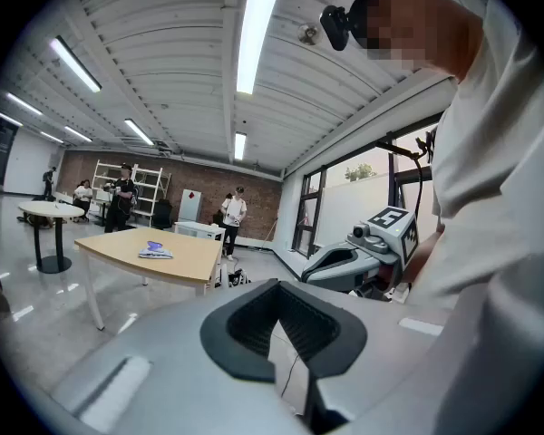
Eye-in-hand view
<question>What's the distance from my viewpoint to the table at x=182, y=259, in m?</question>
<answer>0.841m.</answer>
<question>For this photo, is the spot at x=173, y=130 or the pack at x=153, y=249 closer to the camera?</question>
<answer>The pack at x=153, y=249.</answer>
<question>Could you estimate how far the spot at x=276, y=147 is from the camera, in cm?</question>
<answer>323.2cm.</answer>
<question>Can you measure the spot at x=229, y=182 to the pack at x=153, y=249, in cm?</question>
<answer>413.4cm.</answer>
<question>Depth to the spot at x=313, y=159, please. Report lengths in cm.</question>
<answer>302.9cm.</answer>
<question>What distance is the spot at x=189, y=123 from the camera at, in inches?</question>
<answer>99.7in.</answer>
